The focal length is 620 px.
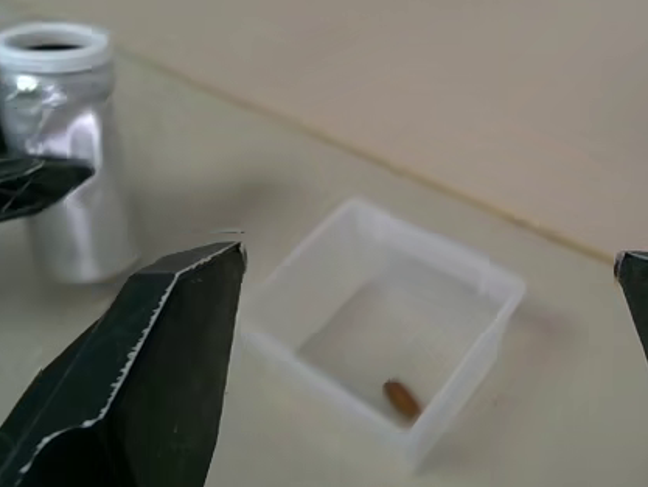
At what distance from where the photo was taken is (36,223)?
0.283 m

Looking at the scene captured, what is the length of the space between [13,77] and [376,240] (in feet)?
0.563

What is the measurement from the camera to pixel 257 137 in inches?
16.06

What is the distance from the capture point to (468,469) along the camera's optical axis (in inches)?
9.10

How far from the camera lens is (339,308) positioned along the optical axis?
0.960ft

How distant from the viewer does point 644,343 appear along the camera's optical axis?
0.094 metres

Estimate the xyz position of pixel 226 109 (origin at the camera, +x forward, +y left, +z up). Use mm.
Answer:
(438, 69, 95)

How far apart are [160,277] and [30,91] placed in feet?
0.696

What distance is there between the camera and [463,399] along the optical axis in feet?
0.809

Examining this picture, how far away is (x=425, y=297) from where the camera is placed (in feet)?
0.946

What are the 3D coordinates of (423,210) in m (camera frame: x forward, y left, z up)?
(0.339, -0.055, 0.018)

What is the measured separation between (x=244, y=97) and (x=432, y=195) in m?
0.172

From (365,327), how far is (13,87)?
17.8 cm

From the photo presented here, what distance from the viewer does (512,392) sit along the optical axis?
25.0cm

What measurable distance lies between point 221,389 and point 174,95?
1.301 feet

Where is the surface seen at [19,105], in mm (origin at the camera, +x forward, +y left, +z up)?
(257, 123, 56)

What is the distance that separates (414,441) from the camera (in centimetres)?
22.6

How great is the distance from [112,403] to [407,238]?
0.241 meters
